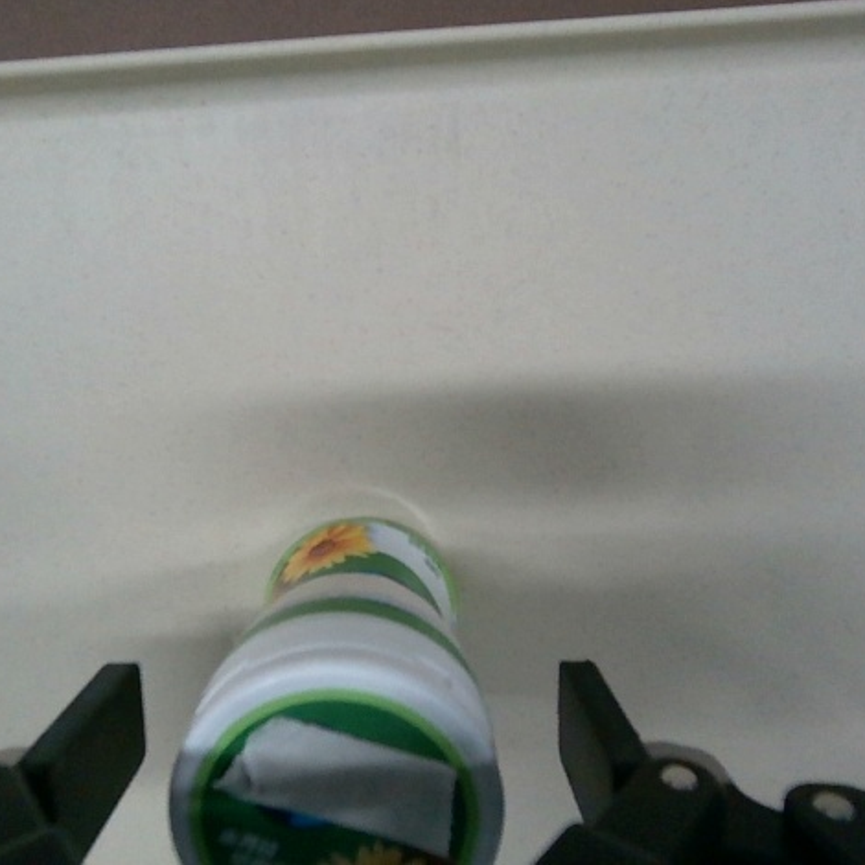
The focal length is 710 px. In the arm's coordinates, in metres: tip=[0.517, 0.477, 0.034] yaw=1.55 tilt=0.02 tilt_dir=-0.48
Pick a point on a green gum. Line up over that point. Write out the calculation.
Green gum: pixel (345, 737)
Where the gripper would land: (354, 667)
Error right in the picture ≈ 0.002 m
Error up in the picture ≈ 0.010 m (as if seen from straight overhead; perspective puts the point's pixel below the landing spot)
Picture right, in the arm's axes = (cos(yaw), sin(yaw)) = (cos(1.55), sin(1.55)) = (0.021, 1.000)
Picture up, in the arm's axes = (-sin(yaw), cos(yaw)) = (-1.000, 0.021)
Move = error right × picture right + error up × picture up = 0.002 × (0.021, 1.000) + 0.010 × (-1.000, 0.021) = (-0.010, 0.002) m
Goal = tip + move = (0.517, 0.477) + (-0.010, 0.002) = (0.507, 0.479) m
Length of the move = √((-0.010)² + 0.002²) = 0.010 m
Lined up to begin with (within 0.02 m)? 0.010 < 0.02, so yes
